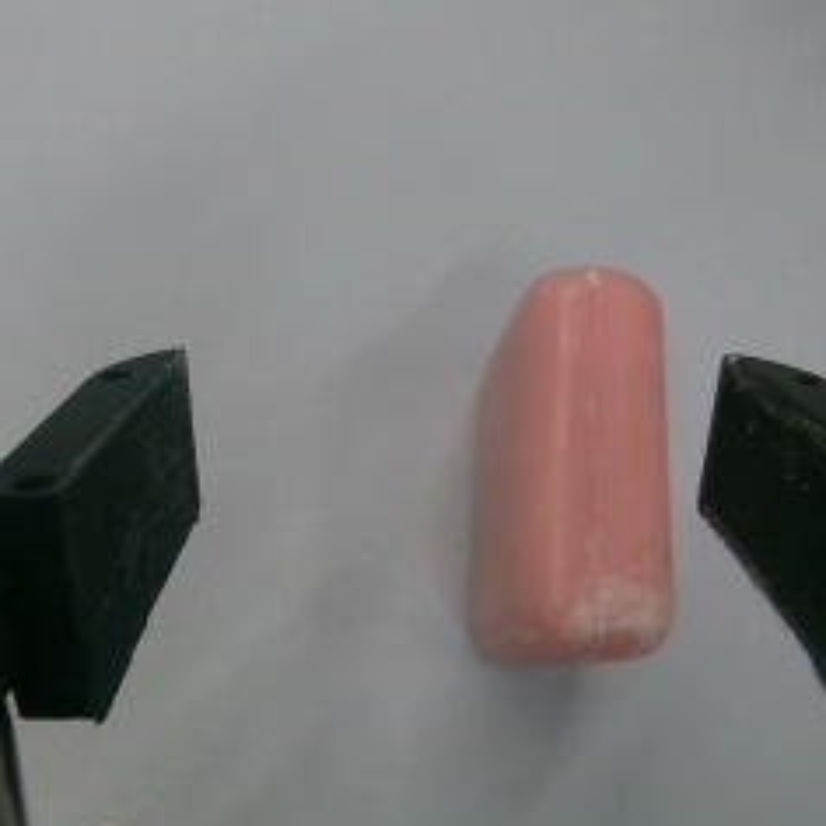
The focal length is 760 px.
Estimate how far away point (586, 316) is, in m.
0.150
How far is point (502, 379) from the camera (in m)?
0.166
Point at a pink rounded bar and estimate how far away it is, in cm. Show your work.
Position in the image: (572, 477)
Opposite edges: (572, 267), (572, 663)
Size in the image = 663 - 267 = 396 px
Physical size ~ 7.7 cm
Distance = focal length * physical size / size in the image = 760 * 7.7 / 396 = 14.8 cm
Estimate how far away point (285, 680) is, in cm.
17.1
